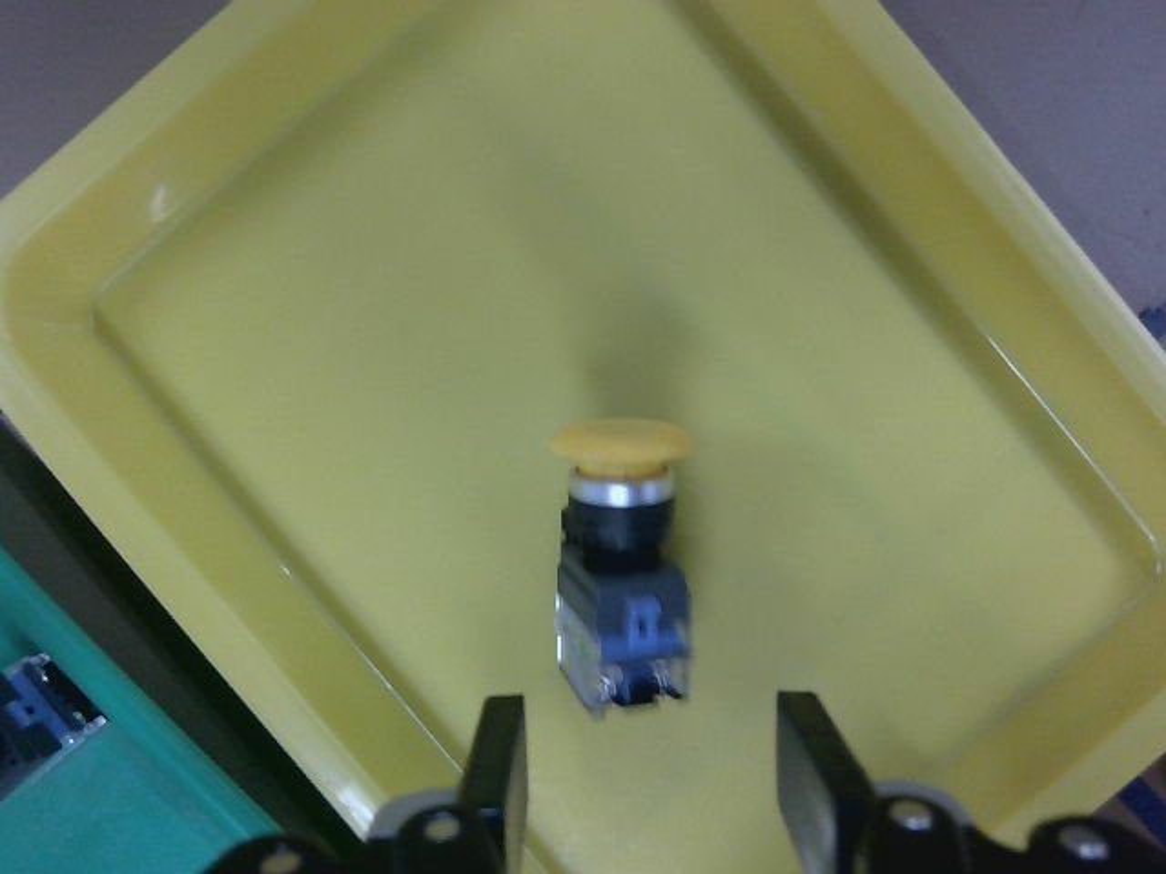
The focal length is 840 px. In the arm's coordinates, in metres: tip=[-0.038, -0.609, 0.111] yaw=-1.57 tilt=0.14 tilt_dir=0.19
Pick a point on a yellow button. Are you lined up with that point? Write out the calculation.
Yellow button: pixel (620, 567)
Going straight down, the gripper lands at: (639, 669)
Offset right in the image ≈ -0.004 m
Offset up in the image ≈ 0.026 m
Image right, in the arm's axes = (cos(yaw), sin(yaw)) = (cos(-1.57), sin(-1.57)) = (0.001, -1.000)
Image up, in the arm's axes = (-sin(yaw), cos(yaw)) = (1.000, 0.001)
Move = offset right × image right + offset up × image up = -0.004 × (0.001, -1.000) + 0.026 × (1.000, 0.001) = (0.026, 0.004) m
New position = tip + move = (-0.038, -0.609) + (0.026, 0.004) = (-0.012, -0.605) m
Distance to move = √(0.026² + 0.004²) = 0.026 m
Lined up (within 0.02 m)? 0.026 ≥ 0.02, so no
